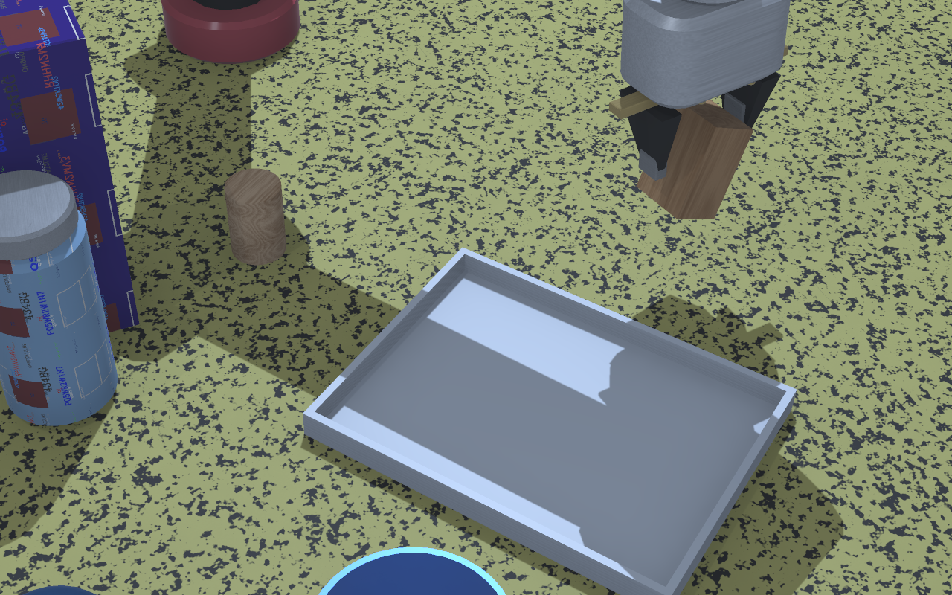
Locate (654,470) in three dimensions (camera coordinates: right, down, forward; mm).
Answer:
(95, 92, 740)

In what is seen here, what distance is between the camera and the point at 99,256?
768mm

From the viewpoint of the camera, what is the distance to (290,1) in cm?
101.6

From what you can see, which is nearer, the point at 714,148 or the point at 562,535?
the point at 562,535

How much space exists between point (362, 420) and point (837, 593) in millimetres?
264

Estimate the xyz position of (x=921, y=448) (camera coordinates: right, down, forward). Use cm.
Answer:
(24.5, 8.3, 76.1)

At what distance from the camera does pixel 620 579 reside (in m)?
0.68

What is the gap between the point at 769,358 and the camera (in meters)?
0.81

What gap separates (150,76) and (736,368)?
1.586 feet

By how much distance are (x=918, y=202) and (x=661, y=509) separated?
0.33m

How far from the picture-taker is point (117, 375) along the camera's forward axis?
2.533 feet

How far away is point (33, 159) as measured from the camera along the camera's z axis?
0.71 m

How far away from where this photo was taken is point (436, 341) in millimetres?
806

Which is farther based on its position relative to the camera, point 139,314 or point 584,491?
point 139,314

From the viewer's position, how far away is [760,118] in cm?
98.3

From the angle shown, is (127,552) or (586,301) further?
(586,301)

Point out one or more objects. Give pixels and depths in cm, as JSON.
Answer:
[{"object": "block", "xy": [699, 162], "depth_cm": 76.8}, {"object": "jar", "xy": [50, 305], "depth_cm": 69.0}]

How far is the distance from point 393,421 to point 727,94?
0.26m
